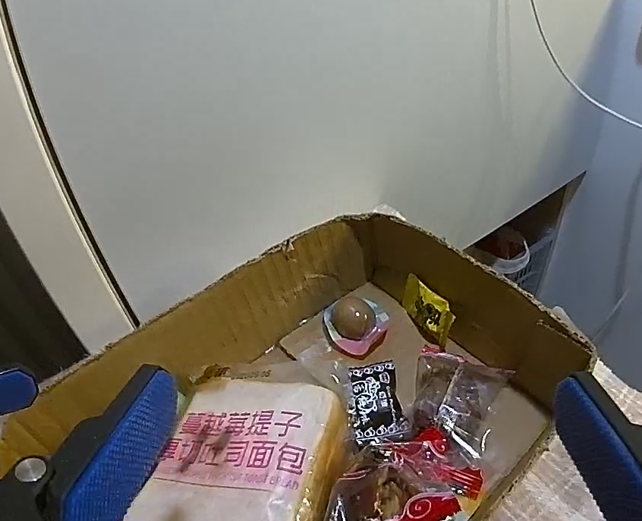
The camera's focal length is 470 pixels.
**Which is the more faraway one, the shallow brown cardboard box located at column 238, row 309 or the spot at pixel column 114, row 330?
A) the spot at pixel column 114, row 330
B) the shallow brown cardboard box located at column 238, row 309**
A

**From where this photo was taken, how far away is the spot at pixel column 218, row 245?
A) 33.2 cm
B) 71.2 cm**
A

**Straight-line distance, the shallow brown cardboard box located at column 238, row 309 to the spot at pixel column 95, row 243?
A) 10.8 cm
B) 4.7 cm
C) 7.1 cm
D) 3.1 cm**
A

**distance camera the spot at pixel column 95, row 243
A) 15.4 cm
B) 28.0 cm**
B

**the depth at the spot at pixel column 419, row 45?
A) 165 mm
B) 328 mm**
B

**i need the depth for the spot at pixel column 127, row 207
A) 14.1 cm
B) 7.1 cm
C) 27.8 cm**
C

